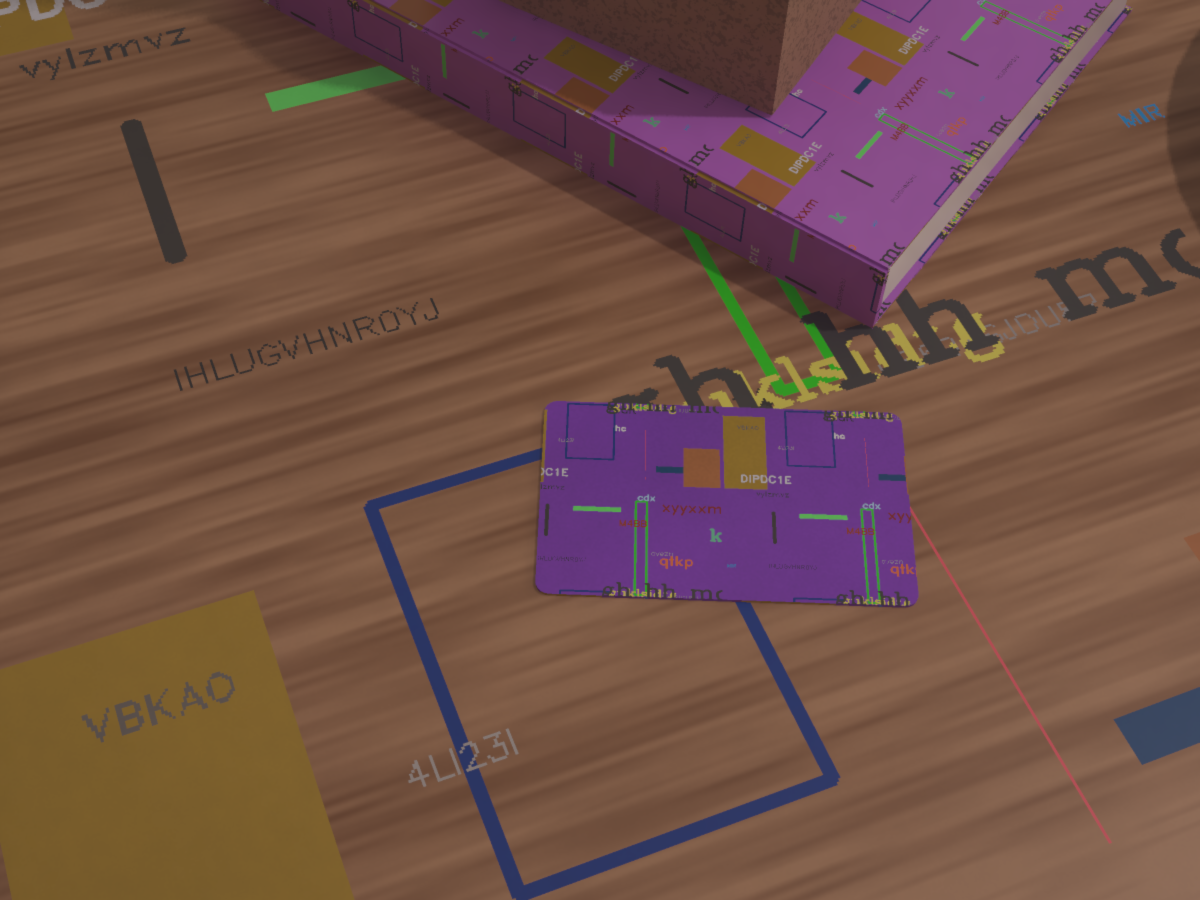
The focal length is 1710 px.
Q1. Find the depth of the card @ (725, 505).
A1. 39.7 centimeters

Q2. What is the range offset of pixel (548, 283) behind pixel (1052, 883)?
A2. 9.0 centimeters

Q3. How far does the camera sit from pixel (444, 561)?
A3. 38.7 centimeters

Q4. How far would I have to move to get from the card @ (725, 505) to pixel (770, 844) in a straight line?
A4. 8.3 centimeters

